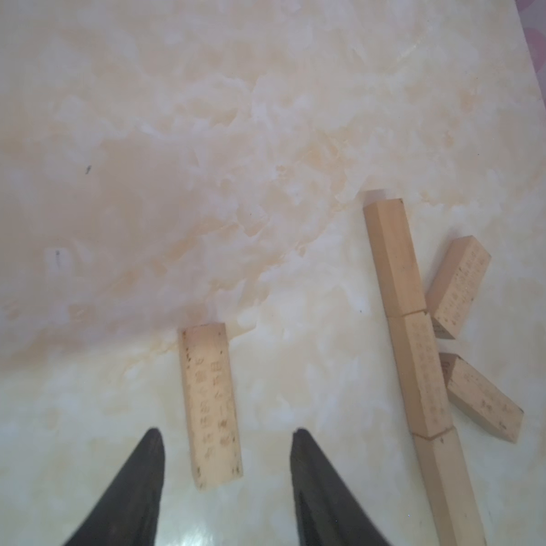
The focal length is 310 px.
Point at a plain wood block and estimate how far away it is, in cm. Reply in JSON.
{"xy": [453, 289], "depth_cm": 22.4}
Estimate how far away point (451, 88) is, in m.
0.273
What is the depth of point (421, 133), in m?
0.254
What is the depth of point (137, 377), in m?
0.164
